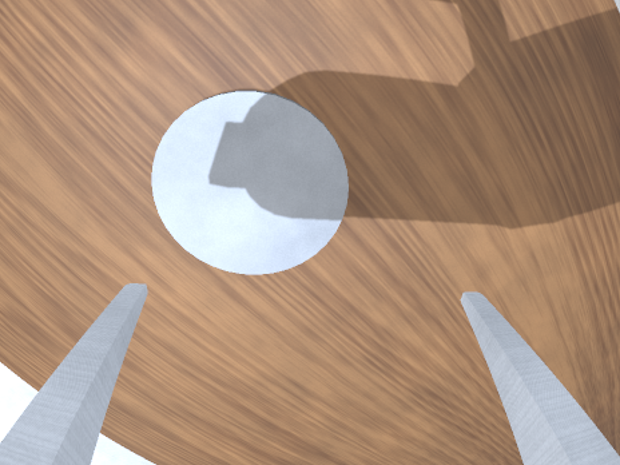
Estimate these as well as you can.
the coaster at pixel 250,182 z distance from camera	17.6 centimeters
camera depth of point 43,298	21.6 centimeters
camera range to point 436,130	16.9 centimeters
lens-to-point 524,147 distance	17.3 centimeters
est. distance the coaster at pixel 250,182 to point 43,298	17.6 centimeters
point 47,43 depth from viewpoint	13.8 centimeters
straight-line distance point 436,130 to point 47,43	19.5 centimeters
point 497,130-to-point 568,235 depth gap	3.2 centimeters
